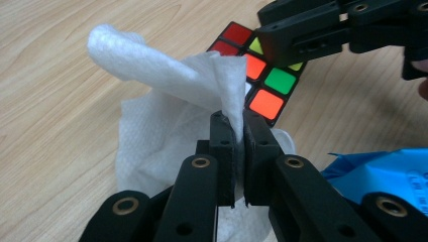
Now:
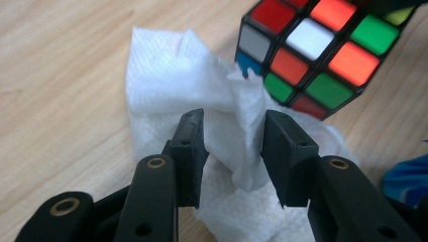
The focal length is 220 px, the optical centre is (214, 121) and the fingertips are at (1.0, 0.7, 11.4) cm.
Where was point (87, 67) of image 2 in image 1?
[66, 111]
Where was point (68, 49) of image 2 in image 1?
[48, 97]
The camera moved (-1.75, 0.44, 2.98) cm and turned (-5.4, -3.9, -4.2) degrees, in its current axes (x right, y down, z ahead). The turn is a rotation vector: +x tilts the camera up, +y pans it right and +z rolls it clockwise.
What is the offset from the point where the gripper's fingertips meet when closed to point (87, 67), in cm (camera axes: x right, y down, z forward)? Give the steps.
Match in image 1: (66, 111)
Lens distortion: small
With the camera's turn undone = (66, 111) rotated by (5.4, 3.9, 4.2) degrees = (87, 81)
Disparity in y = 81 − 67 = 14 px
Pixels from centre = 81 − 121 = -40 px
Depth = (focal length × move down − pixels from centre × move ahead) ÷ disparity = (220 × 0.44 − (-40) × 2.98) ÷ 14 = (96.8 − (-119.2)) ÷ 14 = 216 ÷ 14 = 15.4 cm
Right of the camera = (x − centre x) × depth ÷ focal length = (87 − 214) × 15.4 ÷ 220 = -8.9 cm
Down from the camera = (y − centre y) × depth ÷ focal length = (67 − 121) × 15.4 ÷ 220 = -3.8 cm
Offset = (right, down, depth) − fingertips = (-8.9, -3.8, 15.4) − (1.0, 0.7, 11.4) = (-9.9, -4.5, 4.0) cm
Between the fingers? no
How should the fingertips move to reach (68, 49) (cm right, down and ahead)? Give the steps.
Match in image 1: (48, 97)
Lens distortion: small
With the camera's turn undone = (48, 97) rotated by (5.4, 3.9, 4.2) degrees = (71, 66)
Disparity in y = 66 − 49 = 17 px
Pixels from centre = 66 − 121 = -55 px
Depth = (focal length × move down − pixels from centre × move ahead) ÷ disparity = (220 × 0.44 − (-55) × 2.98) ÷ 17 = (96.8 − (-163.9)) ÷ 17 = 260.7 ÷ 17 = 15.3 cm
Right of the camera = (x − centre x) × depth ÷ focal length = (68 − 214) × 15.3 ÷ 220 = -10.2 cm
Down from the camera = (y − centre y) × depth ÷ focal length = (49 − 121) × 15.3 ÷ 220 = -5.0 cm
Offset = (right, down, depth) − fingertips = (-10.2, -5.0, 15.3) − (1.0, 0.7, 11.4) = (-11.2, -5.7, 3.9) cm
Between the fingers? no
